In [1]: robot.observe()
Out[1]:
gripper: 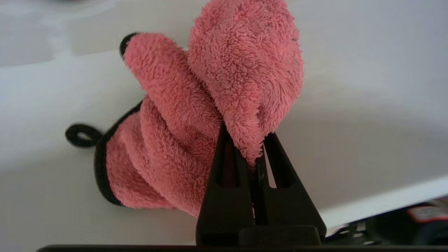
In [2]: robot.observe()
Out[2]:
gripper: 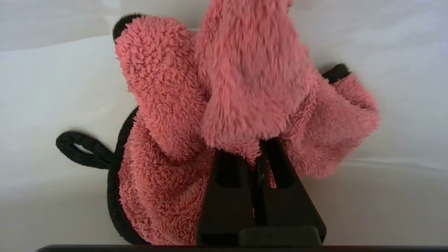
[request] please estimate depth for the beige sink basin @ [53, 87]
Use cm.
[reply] 15.5 cm
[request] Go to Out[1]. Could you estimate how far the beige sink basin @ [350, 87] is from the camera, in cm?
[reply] 21.3 cm
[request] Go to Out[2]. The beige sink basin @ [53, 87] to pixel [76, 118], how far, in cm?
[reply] 2.5 cm
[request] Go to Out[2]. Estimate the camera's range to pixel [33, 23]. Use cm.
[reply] 14.2 cm
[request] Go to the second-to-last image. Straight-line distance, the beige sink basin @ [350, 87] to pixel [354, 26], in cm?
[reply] 5.5 cm
